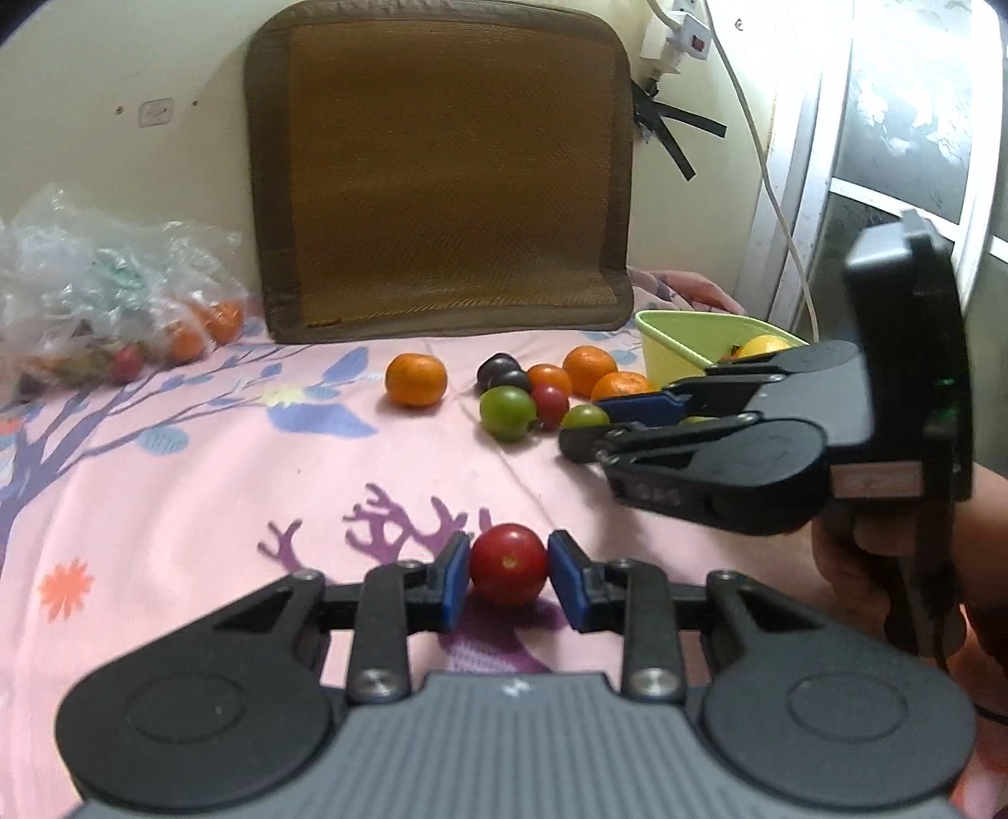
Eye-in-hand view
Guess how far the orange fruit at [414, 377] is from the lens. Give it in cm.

I'd estimate 25.2 centimeters.

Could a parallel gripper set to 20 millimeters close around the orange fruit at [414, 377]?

no

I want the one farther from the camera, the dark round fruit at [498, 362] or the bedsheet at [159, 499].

It would be the dark round fruit.

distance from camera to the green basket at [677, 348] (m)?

Close to 0.263 meters.

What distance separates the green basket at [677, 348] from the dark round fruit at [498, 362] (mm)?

Looks like 107 millimeters.

